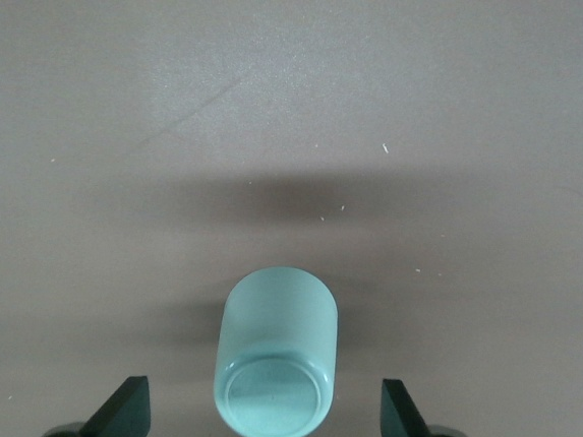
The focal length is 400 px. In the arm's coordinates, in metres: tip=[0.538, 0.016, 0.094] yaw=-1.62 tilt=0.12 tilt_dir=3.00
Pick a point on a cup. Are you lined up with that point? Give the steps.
Cup: at (278, 347)
Going straight down, the gripper lands at: (271, 373)
Offset right in the image: about 0.003 m
Offset up in the image: about 0.011 m
Image right, in the arm's axes = (cos(yaw), sin(yaw)) = (cos(-1.62), sin(-1.62)) = (-0.049, -0.999)
Image up, in the arm's axes = (-sin(yaw), cos(yaw)) = (0.999, -0.049)
Move = offset right * image right + offset up * image up = 0.003 * (-0.049, -0.999) + 0.011 * (0.999, -0.049) = (0.011, -0.004) m
Goal = tip + move = (0.538, 0.016) + (0.011, -0.004) = (0.549, 0.012) m
Distance to move = sqrt(0.011^2 + (-0.004)^2) = 0.012 m
Lined up (within 0.02 m)? 0.012 < 0.02, so yes
